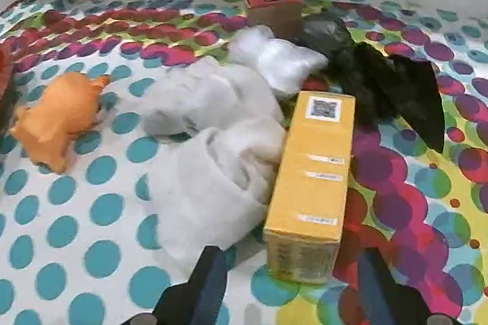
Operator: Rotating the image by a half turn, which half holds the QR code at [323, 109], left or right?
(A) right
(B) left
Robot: B
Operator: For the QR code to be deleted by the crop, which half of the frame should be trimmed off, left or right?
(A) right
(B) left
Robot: A
